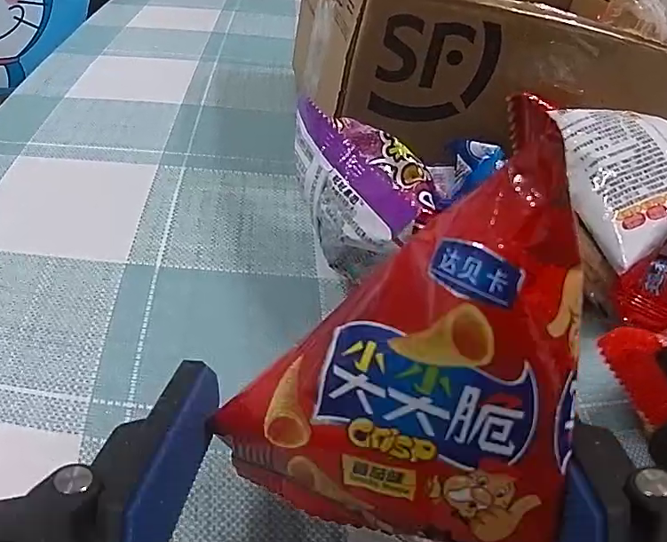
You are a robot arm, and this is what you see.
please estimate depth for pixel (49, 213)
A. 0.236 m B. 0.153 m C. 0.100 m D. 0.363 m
A
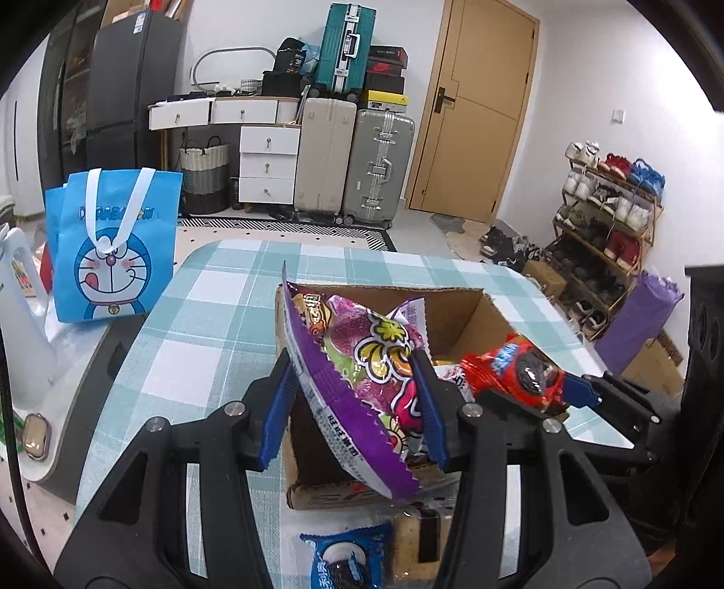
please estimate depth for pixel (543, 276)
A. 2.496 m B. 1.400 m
B
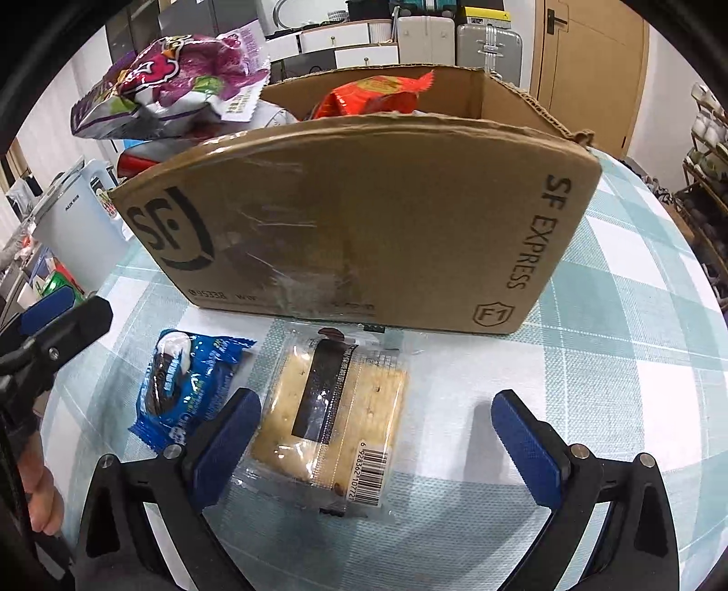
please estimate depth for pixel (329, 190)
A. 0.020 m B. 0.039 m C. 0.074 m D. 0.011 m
C
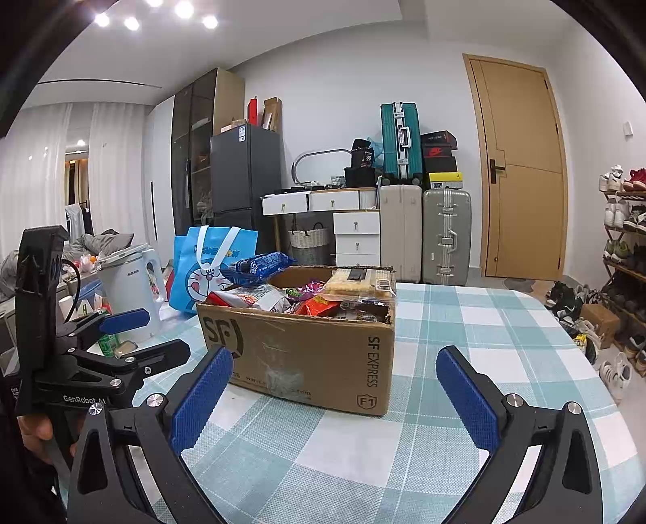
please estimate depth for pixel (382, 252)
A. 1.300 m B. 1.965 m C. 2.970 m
B
